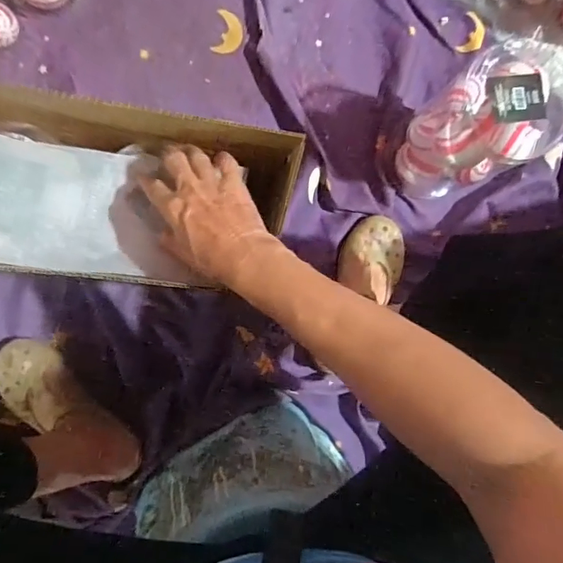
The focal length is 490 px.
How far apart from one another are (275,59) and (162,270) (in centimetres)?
39.9

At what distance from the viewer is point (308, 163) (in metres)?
0.680

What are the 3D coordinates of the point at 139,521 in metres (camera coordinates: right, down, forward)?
(-0.169, 0.286, 0.576)

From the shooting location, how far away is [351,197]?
2.242 ft

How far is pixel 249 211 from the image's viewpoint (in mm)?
397

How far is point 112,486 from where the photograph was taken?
644mm

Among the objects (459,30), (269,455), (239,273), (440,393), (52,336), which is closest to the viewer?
(440,393)

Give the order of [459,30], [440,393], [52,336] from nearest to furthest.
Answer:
[440,393], [52,336], [459,30]

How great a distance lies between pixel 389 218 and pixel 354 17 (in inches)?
11.70

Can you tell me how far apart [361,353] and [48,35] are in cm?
61.1

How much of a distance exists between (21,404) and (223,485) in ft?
0.985

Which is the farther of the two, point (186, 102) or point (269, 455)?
point (186, 102)

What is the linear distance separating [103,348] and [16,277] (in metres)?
0.148

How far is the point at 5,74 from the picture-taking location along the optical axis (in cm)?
63.8

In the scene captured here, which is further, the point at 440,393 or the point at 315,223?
the point at 315,223

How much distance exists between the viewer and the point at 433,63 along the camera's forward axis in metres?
0.722

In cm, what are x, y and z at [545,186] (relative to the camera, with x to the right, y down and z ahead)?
(40.4, -14.5, 75.2)

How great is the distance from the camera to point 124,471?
24.36 inches

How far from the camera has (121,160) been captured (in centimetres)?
46.0

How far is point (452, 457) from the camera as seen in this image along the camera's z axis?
29.5cm

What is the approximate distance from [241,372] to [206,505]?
0.652 ft

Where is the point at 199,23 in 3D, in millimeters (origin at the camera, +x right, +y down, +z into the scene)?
(-114, -359, 682)

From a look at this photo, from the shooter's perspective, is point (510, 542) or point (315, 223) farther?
point (315, 223)
